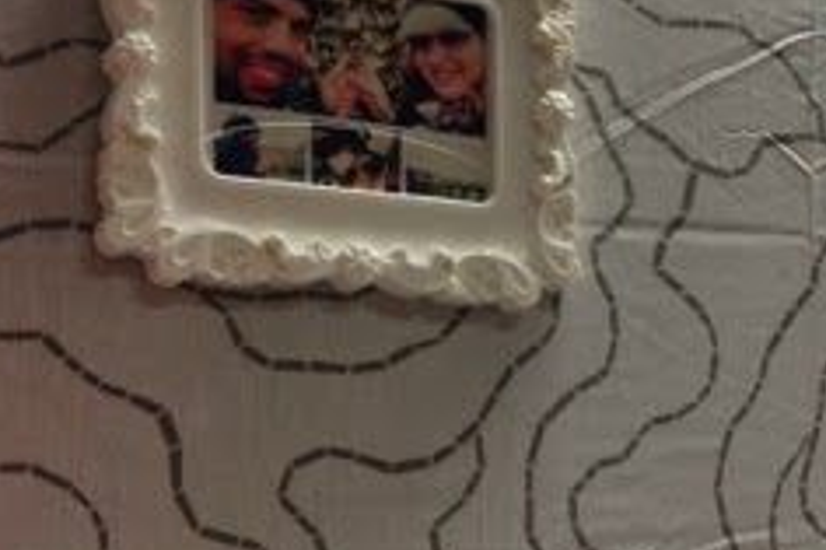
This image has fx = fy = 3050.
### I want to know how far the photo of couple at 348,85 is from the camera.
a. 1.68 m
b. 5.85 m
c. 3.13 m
a.

